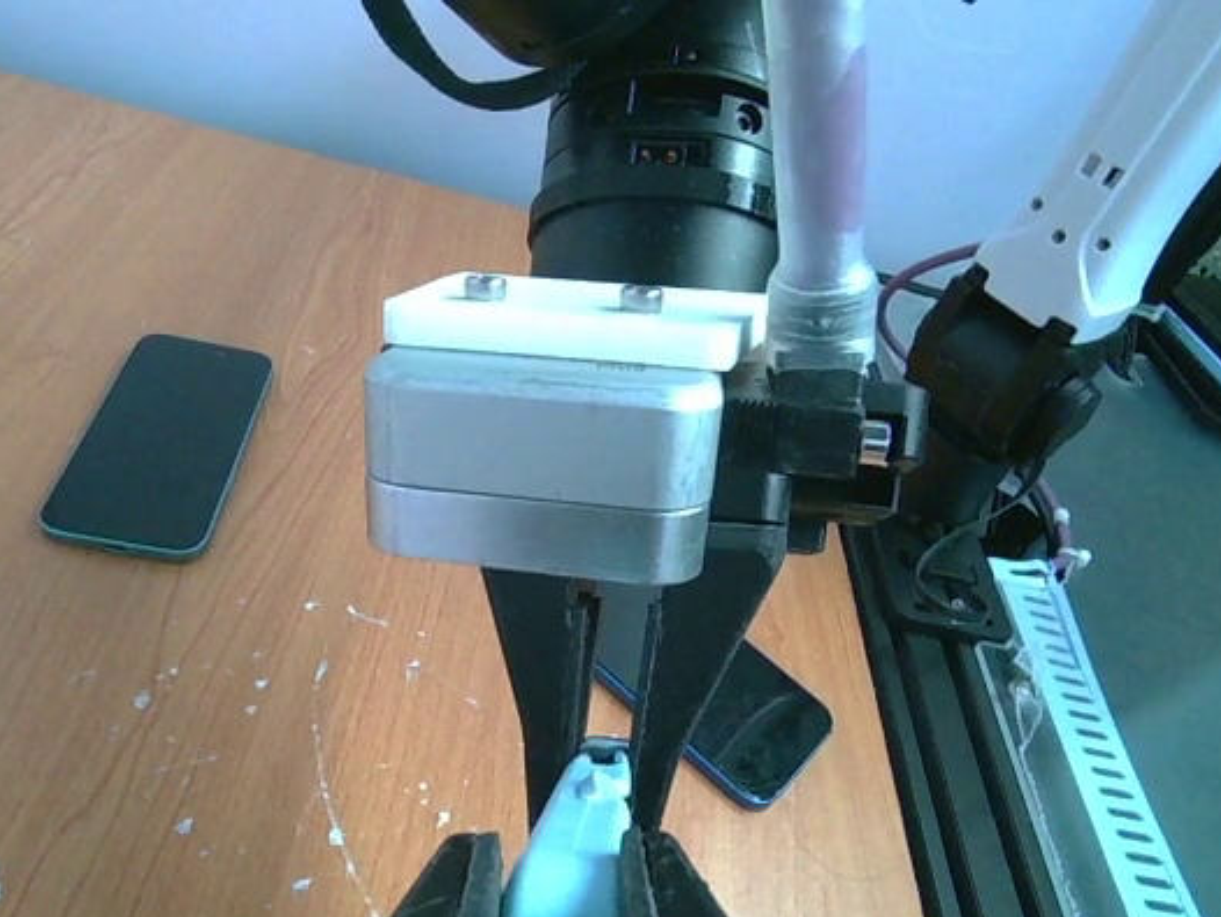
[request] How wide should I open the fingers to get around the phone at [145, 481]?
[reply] about 7.4 cm
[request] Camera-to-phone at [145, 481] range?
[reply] about 41.1 cm
